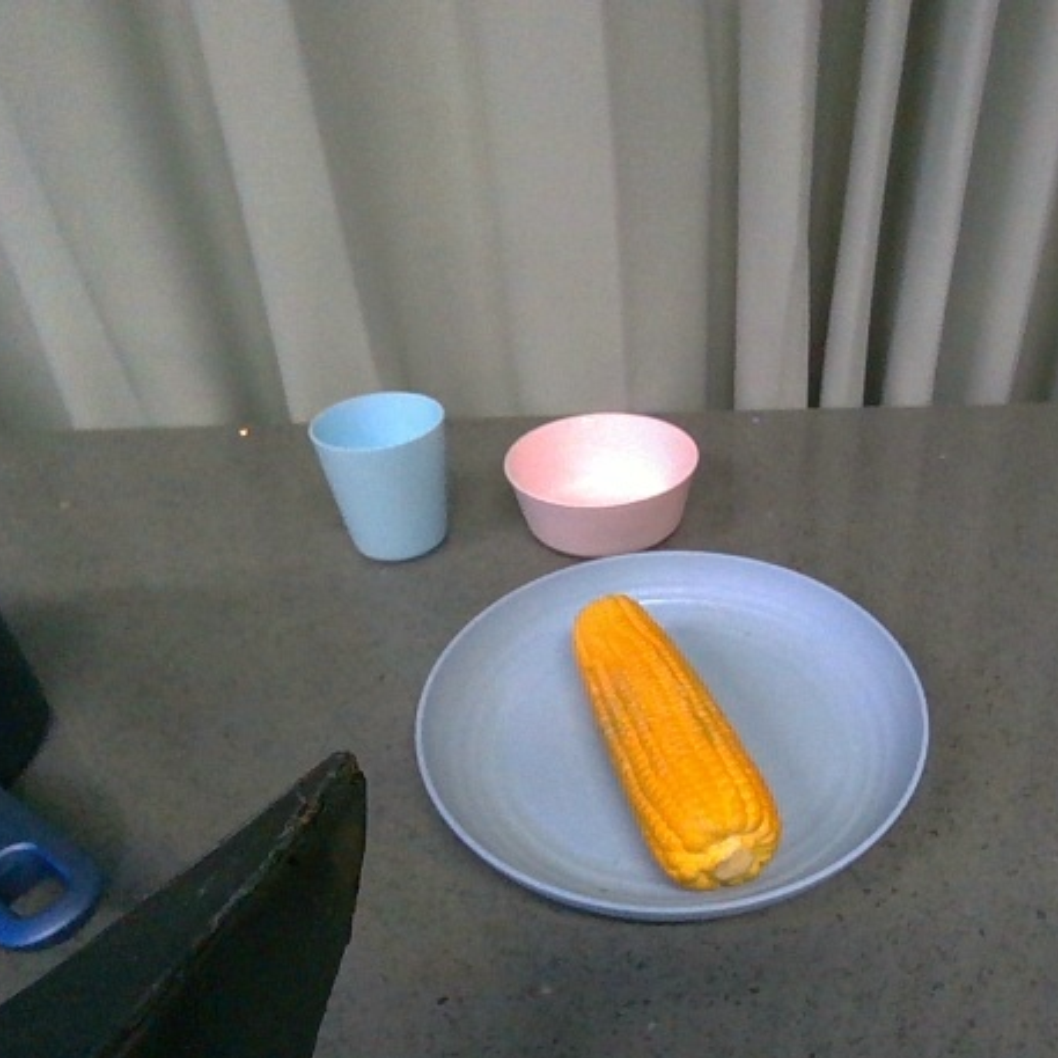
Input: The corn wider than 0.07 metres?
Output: Nope.
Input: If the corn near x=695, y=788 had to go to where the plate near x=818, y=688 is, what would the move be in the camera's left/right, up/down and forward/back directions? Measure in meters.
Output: right 0.062, up 0.024, forward 0.100
